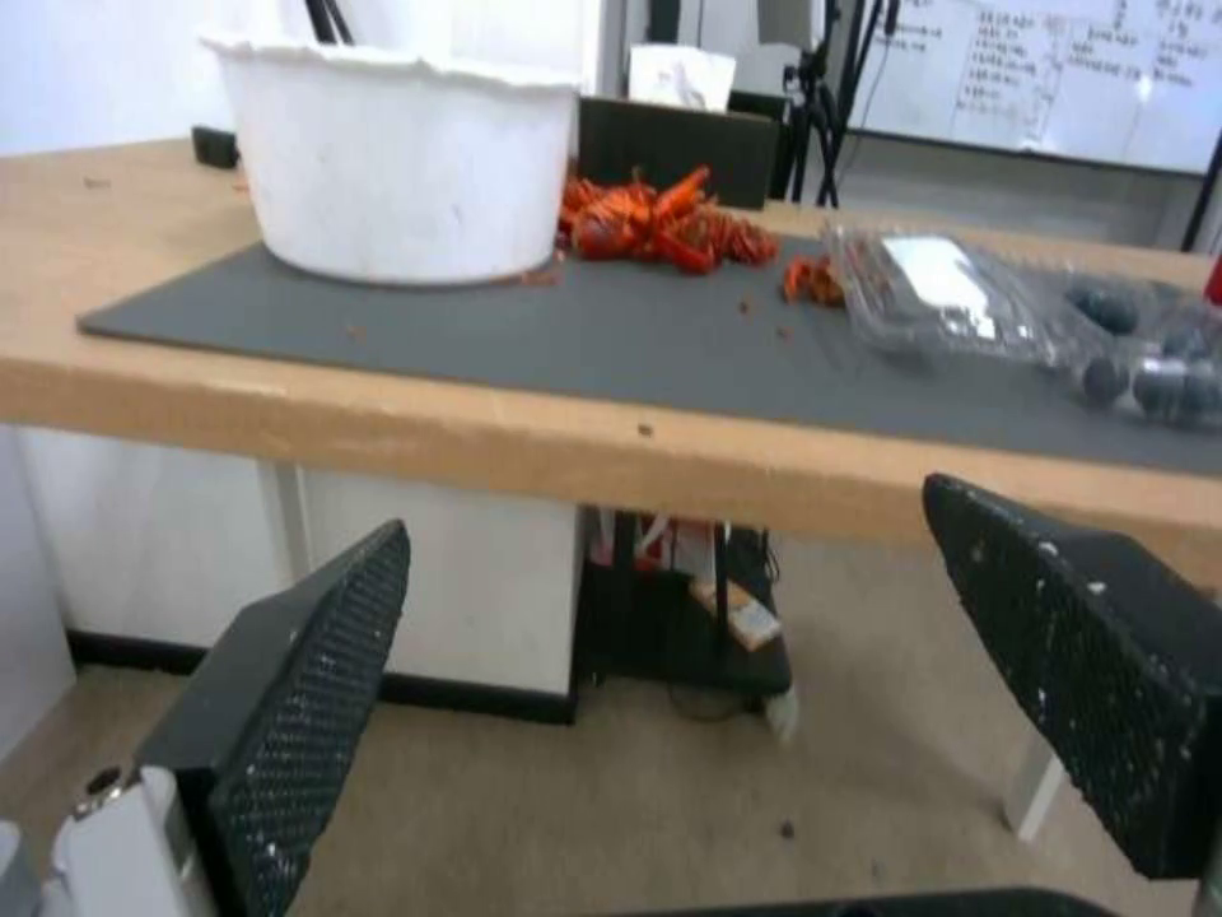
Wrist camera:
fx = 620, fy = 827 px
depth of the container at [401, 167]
32.0 cm.
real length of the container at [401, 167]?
18.3 cm.
